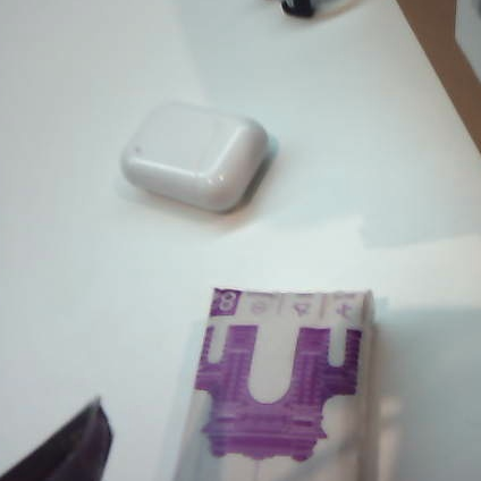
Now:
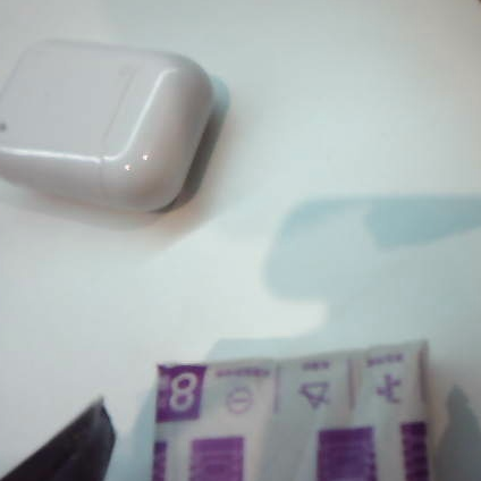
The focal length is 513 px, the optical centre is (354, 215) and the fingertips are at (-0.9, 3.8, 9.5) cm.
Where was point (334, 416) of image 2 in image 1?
[310, 321]
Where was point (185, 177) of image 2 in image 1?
[244, 192]
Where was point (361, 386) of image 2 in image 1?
[328, 307]
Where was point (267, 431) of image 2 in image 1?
[271, 324]
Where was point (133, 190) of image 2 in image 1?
[212, 194]
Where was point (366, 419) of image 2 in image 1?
[328, 324]
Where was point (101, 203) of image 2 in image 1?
[191, 202]
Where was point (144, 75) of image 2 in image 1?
[227, 128]
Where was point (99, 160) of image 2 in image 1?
[194, 175]
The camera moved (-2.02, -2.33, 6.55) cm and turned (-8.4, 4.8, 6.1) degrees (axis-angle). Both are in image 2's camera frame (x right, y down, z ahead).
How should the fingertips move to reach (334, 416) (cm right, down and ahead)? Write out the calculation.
In image 1: (310, 321)
Lens distortion: small
Without the rotation = (310, 321) rotated by (8.4, -4.8, -6.1) degrees = (275, 251)
Shift in y = 251 − 416 = -165 px
Pixels from centre = 251 − 215 = 36 px
Depth = (focal length × move down − pixels from centre × move ahead) / shift = (513 × (-2.33) − 36 × 6.55) / (-165) = (-1195.29 − 235.8) / (-165) = -1431.09 / (-165) = 8.7 cm
Right of the camera = (x − centre x) × depth / focal length = (334 − 354) × 8.7 / 513 = -0.3 cm
Down from the camera = (y − centre y) × depth / focal length = (416 − 215) × 8.7 / 513 = 3.4 cm
From the fingertips = (right, down, depth) − fingertips = (-0.3, 3.4, 8.7) − (-0.9, 3.8, 9.5) = (0.6, -0.4, -0.8) cm
Would the fingertips close on that exact spot? yes
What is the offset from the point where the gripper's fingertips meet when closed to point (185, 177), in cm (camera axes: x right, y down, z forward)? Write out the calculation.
In image 1: (244, 192)
Lens distortion: small
Without the rotation = (244, 192) rotated by (8.4, -4.8, -6.1) degrees = (190, 129)
Shift in y = 129 − 177 = -48 px
Pixels from centre = 129 − 215 = -86 px
Depth = (focal length × move down − pixels from centre × move ahead) / shift = (513 × (-2.33) − (-86) × 6.55) / (-48) = (-1195.29 − (-563.3)) / (-48) = -631.99 / (-48) = 13.2 cm
Right of the camera = (x − centre x) × depth / focal length = (185 − 354) × 13.2 / 513 = -4.3 cm
Down from the camera = (y − centre y) × depth / focal length = (177 − 215) × 13.2 / 513 = -1.0 cm
From the fingertips = (right, down, depth) − fingertips = (-4.3, -1.0, 13.2) − (-0.9, 3.8, 9.5) = (-3.4, -4.8, 3.7) cm
Would the fingertips close on that exact spot? no
